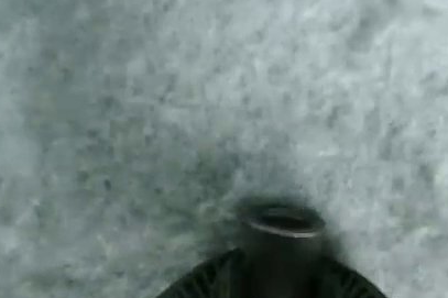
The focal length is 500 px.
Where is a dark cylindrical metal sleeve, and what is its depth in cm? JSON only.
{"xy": [282, 235], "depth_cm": 10.1}
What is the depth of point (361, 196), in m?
0.106
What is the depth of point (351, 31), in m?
0.098
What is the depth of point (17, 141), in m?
0.116
